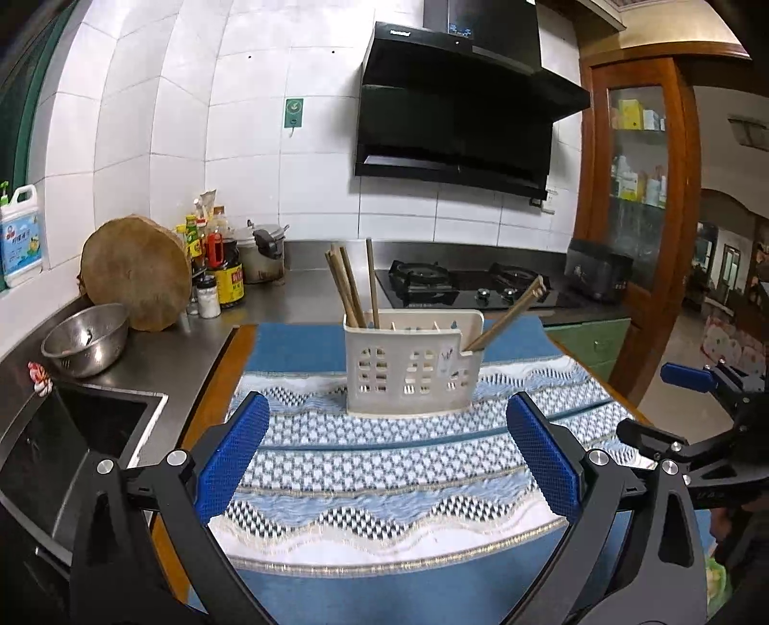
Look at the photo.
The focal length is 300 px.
Is the pot nearer the camera than the white utensil holder, or is it the reverse? the white utensil holder
Teleop here, how wide is the white utensil holder so I can set the jaws? approx. 188 millimeters
Of the table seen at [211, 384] and the round wooden chopping block, which is a longer way from the camera? the round wooden chopping block
Work out which of the patterned blue-and-white cloth and the black range hood is closer to the camera. the patterned blue-and-white cloth
